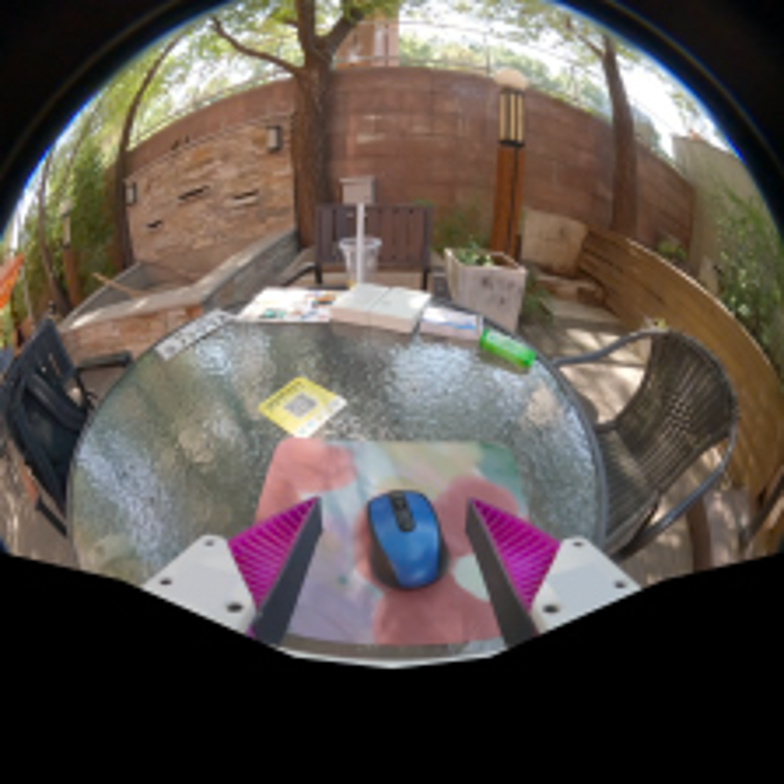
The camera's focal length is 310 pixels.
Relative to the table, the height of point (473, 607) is 0 cm.
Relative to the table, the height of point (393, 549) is 4 cm.
